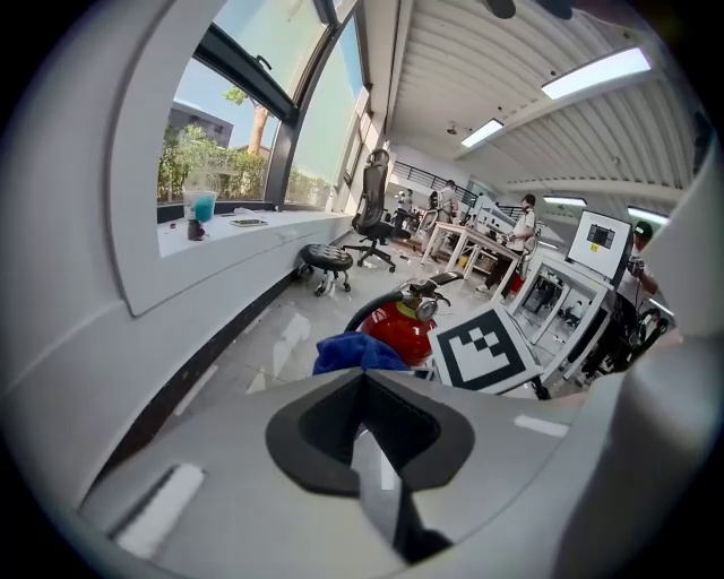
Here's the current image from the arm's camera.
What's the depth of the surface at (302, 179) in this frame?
approx. 140.1 cm

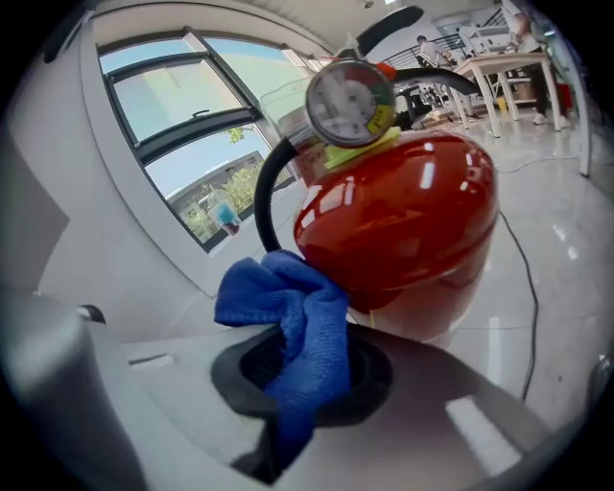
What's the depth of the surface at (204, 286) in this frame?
approx. 38.7 cm

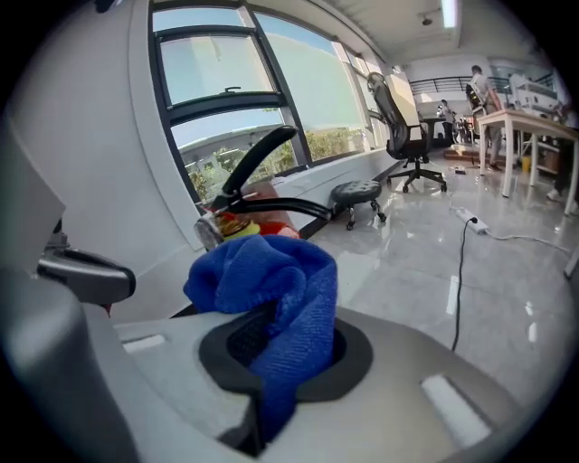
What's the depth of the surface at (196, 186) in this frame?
approx. 74.2 cm

